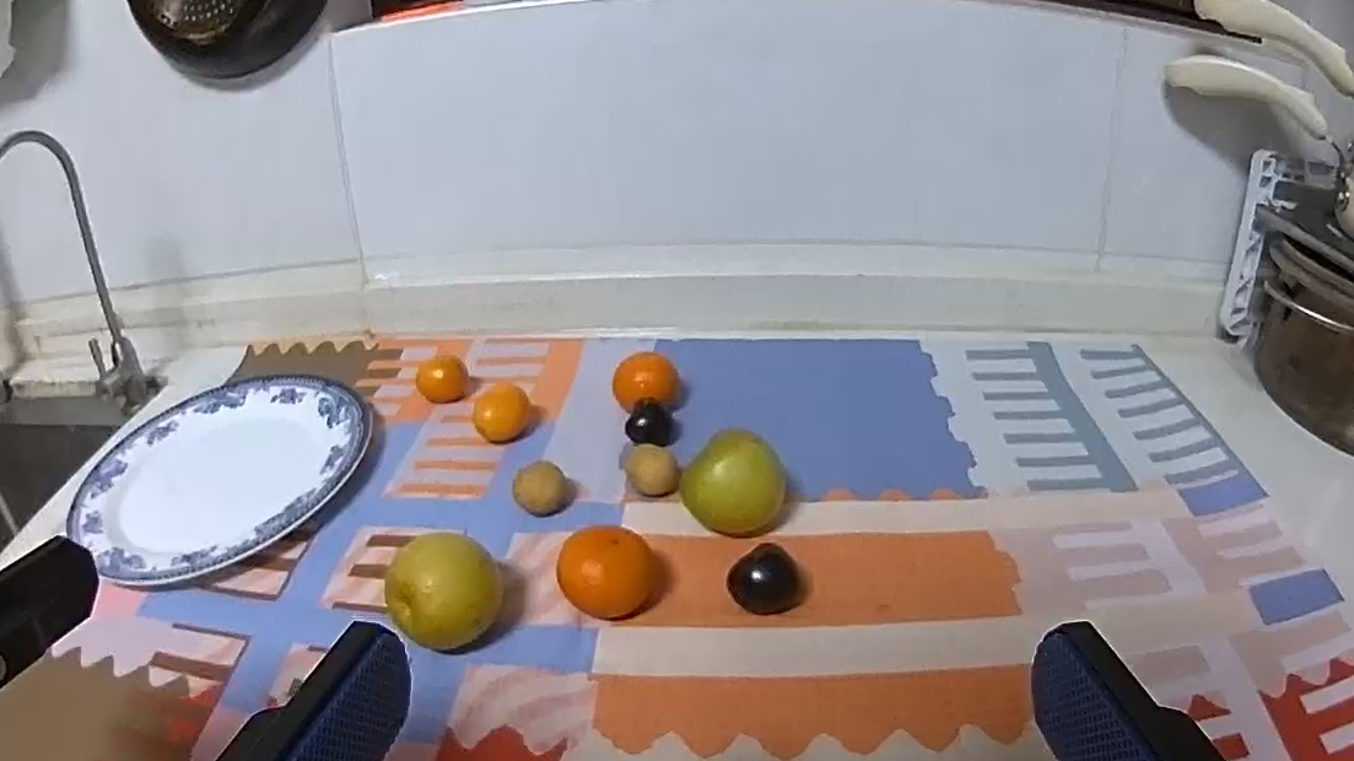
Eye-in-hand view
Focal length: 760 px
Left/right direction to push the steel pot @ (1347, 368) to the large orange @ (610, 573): left.
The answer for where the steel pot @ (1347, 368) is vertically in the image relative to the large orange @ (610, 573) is up.
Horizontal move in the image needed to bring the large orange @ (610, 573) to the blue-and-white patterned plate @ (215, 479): left.
